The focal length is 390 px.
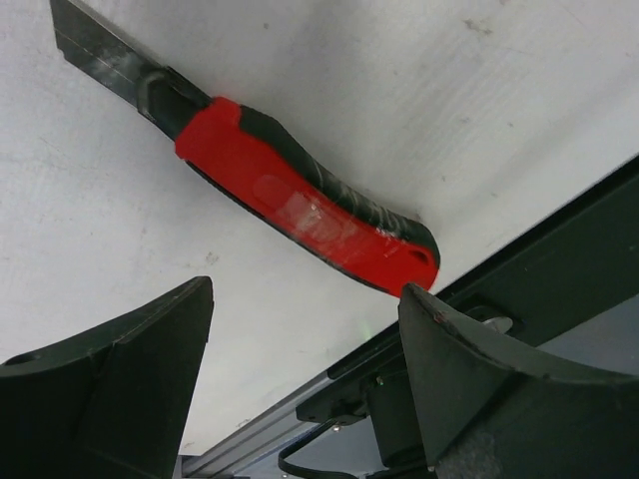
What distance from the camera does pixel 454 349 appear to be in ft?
0.290

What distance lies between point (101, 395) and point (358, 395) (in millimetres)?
291

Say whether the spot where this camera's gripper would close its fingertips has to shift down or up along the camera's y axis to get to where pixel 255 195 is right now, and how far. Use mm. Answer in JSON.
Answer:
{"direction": "up", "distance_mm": 35}

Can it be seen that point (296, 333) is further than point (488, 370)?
Yes

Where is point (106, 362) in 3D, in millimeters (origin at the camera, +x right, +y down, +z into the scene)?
(-42, 24, 77)

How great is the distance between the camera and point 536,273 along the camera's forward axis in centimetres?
24.6

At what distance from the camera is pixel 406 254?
0.176 meters

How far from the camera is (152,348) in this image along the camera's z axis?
97 millimetres

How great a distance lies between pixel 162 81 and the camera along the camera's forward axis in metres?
0.122

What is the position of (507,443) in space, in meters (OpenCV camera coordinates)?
(0.031, 0.033, 0.064)

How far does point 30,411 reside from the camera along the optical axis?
0.057 metres

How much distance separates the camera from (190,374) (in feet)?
0.411

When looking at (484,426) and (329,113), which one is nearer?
(484,426)

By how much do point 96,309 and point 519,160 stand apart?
0.743 ft

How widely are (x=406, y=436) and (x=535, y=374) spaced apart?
0.229m

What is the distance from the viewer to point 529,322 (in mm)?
292

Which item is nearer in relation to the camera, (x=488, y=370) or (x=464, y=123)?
(x=488, y=370)

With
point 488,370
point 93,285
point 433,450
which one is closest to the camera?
point 488,370

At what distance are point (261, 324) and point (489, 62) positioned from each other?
182 millimetres

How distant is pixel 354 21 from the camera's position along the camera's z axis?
12.5cm

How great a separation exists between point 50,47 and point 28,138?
3.6 cm

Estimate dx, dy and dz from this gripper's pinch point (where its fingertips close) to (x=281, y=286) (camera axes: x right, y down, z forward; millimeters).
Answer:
(-15, 7, 69)

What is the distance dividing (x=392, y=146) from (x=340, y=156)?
0.072ft

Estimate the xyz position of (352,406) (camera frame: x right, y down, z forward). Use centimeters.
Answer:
(3.2, 14.8, 35.5)

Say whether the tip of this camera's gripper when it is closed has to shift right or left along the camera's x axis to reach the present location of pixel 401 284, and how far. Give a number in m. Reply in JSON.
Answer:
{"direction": "right", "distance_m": 0.046}

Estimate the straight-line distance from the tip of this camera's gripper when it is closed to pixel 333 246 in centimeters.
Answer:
2.6

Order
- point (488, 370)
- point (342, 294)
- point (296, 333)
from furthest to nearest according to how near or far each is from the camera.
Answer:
point (296, 333) > point (342, 294) > point (488, 370)
